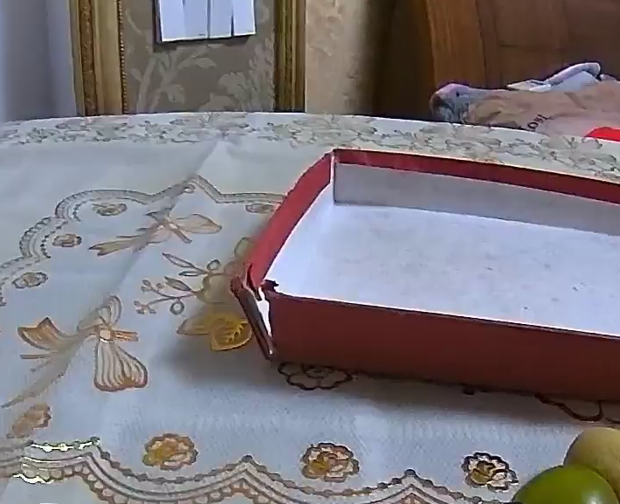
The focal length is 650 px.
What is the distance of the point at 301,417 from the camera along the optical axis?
0.225m

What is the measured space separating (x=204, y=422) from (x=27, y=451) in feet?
0.205

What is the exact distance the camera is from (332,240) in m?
0.362

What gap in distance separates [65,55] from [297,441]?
2.671 feet

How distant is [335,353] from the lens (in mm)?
243

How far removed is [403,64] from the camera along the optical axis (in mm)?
1251

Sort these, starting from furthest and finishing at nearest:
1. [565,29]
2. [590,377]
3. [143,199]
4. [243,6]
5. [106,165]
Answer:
1. [565,29]
2. [243,6]
3. [106,165]
4. [143,199]
5. [590,377]

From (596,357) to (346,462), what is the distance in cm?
10.6

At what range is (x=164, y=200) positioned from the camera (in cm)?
42.2

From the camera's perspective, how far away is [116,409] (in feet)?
0.726

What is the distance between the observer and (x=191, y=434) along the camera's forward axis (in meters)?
0.214

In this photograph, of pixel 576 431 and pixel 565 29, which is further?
pixel 565 29

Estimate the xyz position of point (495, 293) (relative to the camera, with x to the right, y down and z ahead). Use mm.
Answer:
(92, 19, 315)

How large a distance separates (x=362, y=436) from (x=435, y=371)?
0.042 m

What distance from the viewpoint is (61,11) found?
83.9cm

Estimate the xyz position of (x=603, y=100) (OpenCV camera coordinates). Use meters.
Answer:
(0.648, -0.354, 1.329)

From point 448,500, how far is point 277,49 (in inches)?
39.21

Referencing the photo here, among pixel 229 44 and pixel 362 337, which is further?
pixel 229 44

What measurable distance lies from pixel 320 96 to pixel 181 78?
0.320 m

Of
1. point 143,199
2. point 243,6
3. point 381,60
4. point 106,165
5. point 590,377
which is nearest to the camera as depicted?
point 590,377

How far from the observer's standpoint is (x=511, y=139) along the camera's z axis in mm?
618

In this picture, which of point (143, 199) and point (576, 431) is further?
point (143, 199)

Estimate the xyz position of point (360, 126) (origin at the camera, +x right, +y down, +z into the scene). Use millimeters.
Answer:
(48, -122, 624)
